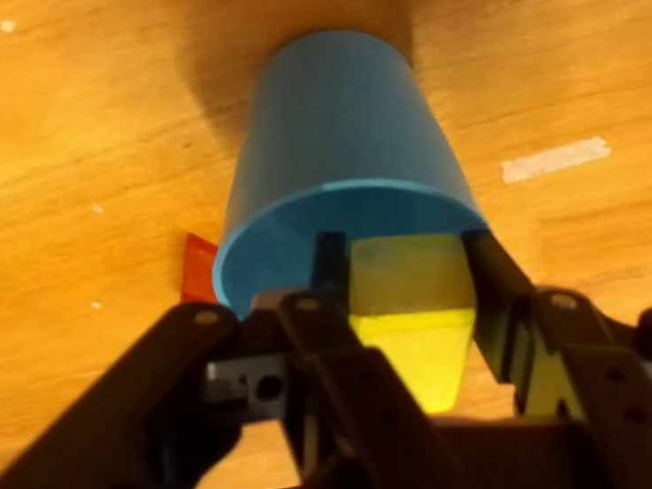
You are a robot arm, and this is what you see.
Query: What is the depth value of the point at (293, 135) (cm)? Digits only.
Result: 16.1
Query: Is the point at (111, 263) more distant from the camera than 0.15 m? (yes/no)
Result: yes
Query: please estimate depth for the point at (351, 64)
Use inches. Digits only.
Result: 7.3
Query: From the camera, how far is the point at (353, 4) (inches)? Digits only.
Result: 8.0
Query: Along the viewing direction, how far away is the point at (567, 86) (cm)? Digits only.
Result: 23.3
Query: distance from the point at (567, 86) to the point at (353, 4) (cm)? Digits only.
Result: 8.4
